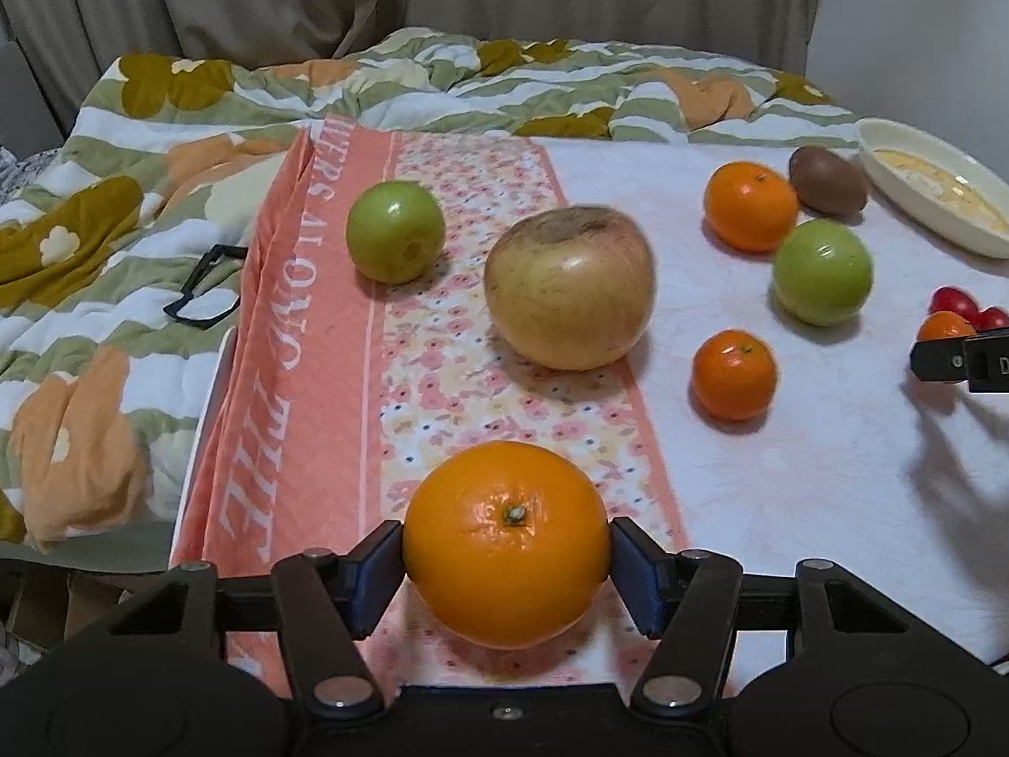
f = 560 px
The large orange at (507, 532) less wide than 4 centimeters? No
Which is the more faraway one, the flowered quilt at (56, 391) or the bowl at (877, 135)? The flowered quilt
